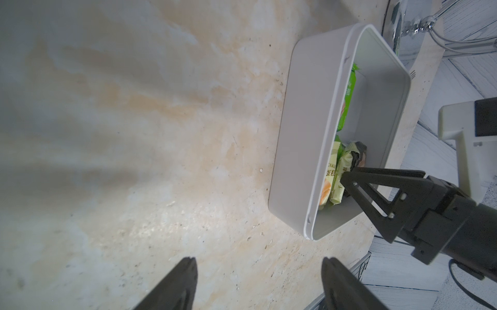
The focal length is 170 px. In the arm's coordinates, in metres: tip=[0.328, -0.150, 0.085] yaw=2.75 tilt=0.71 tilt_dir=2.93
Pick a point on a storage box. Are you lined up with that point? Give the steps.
Storage box: pixel (325, 54)
Going straight down, the gripper lands at: (198, 202)
Offset right in the image ≈ 0.100 m
Offset up in the image ≈ 0.107 m
Image right, in the arm's axes = (cos(yaw), sin(yaw)) = (cos(2.75), sin(2.75)) = (-0.924, 0.382)
Image up, in the arm's axes = (-sin(yaw), cos(yaw)) = (-0.382, -0.924)
Move = offset right × image right + offset up × image up = 0.100 × (-0.924, 0.382) + 0.107 × (-0.382, -0.924) = (-0.133, -0.061) m
Goal = tip + move = (0.328, -0.150) + (-0.133, -0.061) = (0.195, -0.211) m
Length of the move = √((-0.133)² + (-0.061)²) = 0.146 m
Lined up (within 0.02 m)? 0.146 ≥ 0.02, so no
